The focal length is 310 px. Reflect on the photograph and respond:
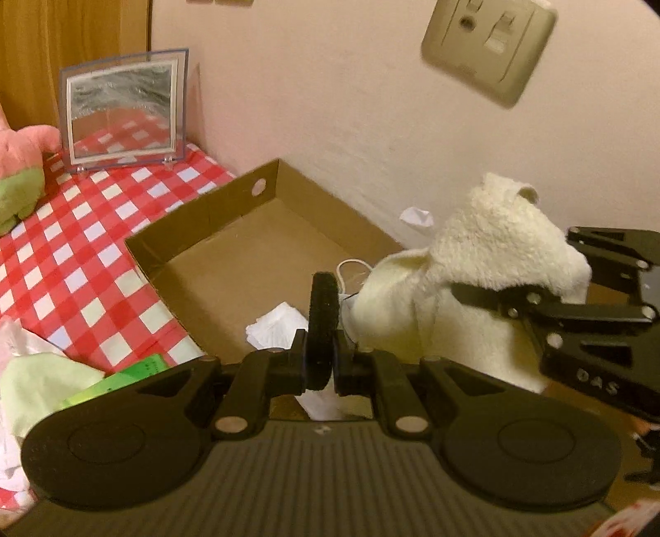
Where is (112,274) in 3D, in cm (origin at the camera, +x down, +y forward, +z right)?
(1.4, 29.0, -23.5)

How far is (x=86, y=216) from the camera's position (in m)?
0.326

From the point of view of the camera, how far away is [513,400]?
0.058 meters

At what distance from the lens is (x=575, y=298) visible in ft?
0.366

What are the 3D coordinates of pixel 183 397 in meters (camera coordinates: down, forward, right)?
(0.033, 0.065, -0.034)

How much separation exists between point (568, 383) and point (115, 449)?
14.1cm

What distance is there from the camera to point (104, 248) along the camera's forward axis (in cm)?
30.6

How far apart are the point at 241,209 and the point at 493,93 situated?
29.8 centimetres

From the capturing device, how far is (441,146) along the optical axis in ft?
0.752

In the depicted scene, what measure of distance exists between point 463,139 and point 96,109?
47.5cm

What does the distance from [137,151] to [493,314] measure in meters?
0.483

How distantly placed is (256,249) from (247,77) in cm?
21.4

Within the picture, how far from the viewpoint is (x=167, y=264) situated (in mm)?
308

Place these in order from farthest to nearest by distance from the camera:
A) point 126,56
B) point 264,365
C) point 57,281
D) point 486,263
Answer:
point 126,56
point 57,281
point 486,263
point 264,365

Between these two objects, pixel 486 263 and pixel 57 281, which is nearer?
pixel 486 263

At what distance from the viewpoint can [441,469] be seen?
0.043 metres

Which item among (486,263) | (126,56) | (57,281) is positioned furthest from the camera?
(126,56)

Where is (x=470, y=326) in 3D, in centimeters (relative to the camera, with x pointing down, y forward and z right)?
(3.3, 14.2, 7.6)

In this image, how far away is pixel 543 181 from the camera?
0.183 metres

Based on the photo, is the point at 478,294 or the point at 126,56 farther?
the point at 126,56

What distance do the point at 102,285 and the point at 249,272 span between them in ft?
0.565

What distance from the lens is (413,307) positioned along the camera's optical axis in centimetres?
17.5

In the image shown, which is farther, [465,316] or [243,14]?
[243,14]
